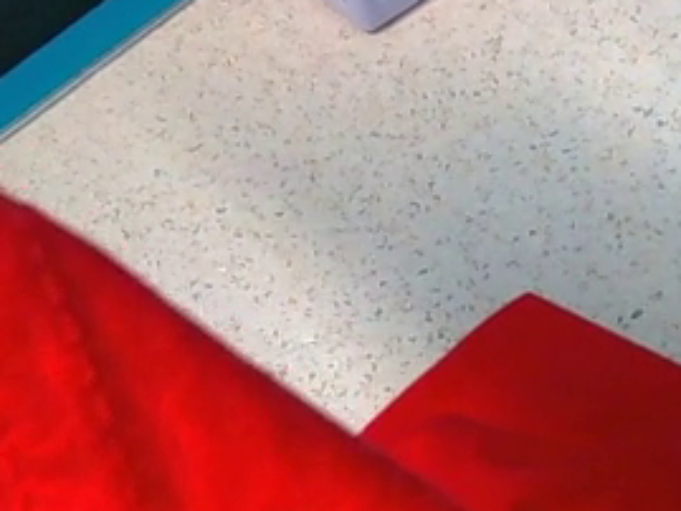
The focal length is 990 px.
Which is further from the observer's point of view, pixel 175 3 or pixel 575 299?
pixel 175 3

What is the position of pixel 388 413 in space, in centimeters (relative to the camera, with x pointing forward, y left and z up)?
(38.2, -1.9, -6.2)

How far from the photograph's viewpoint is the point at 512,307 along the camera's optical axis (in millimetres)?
397

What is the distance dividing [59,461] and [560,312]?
1.094 feet

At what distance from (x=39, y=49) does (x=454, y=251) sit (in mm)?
399

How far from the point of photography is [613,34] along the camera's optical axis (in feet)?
1.634

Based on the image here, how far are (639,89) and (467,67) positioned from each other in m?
0.091

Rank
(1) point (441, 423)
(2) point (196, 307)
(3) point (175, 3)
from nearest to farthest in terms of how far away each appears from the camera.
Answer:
(1) point (441, 423), (2) point (196, 307), (3) point (175, 3)

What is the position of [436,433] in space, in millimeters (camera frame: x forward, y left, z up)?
(359, -35, -65)

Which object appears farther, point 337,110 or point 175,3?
point 175,3

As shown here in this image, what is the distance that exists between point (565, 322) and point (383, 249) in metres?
0.102

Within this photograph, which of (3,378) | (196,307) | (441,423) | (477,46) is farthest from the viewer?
(477,46)

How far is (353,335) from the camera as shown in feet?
1.406

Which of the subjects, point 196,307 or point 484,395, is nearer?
point 484,395

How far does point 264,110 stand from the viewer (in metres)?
0.554

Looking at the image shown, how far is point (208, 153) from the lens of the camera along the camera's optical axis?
1.796 ft

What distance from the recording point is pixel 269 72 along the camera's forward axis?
22.65 inches

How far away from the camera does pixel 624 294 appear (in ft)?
1.300

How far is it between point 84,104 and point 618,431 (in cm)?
41.1

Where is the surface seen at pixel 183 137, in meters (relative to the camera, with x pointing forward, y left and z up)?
(0.565, 0.089, 0.065)

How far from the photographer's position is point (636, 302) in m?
0.391

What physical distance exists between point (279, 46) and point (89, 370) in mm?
532

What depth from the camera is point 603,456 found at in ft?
1.065
